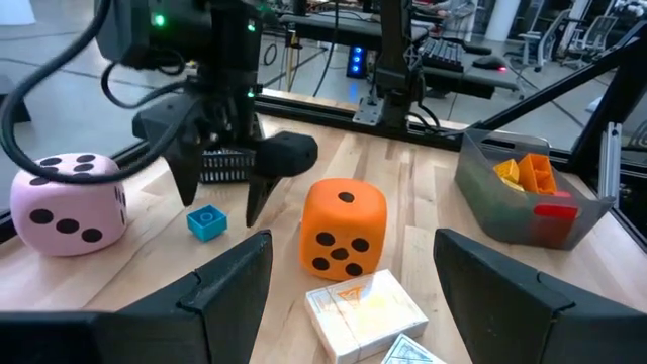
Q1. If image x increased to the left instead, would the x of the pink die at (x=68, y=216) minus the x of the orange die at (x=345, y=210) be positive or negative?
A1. positive

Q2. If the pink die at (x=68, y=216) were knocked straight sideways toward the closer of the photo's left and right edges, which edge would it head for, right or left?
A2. left

